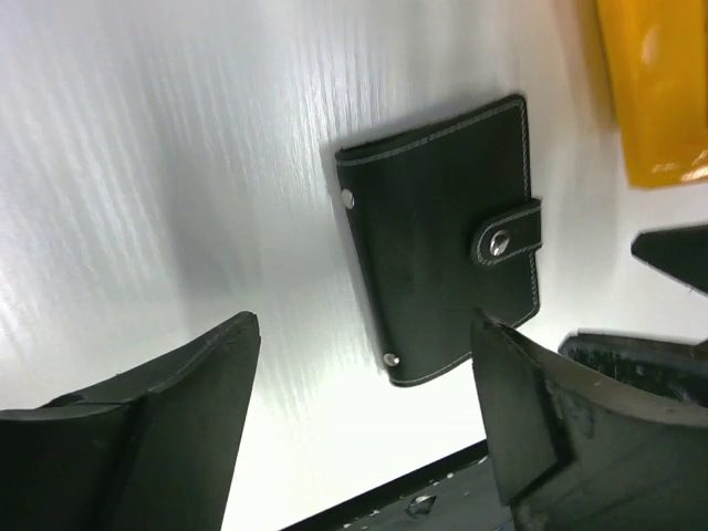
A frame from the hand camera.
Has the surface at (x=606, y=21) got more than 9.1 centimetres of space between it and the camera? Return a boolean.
true
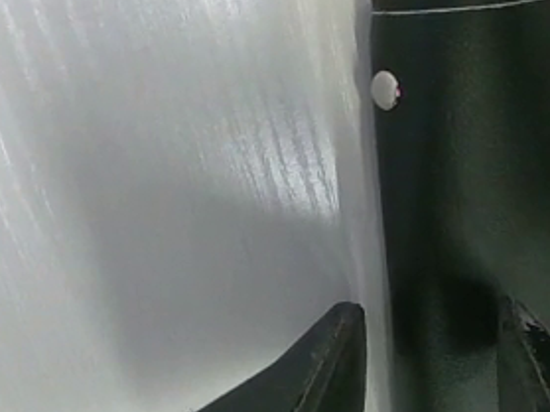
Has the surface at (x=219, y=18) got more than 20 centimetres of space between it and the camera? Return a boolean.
false
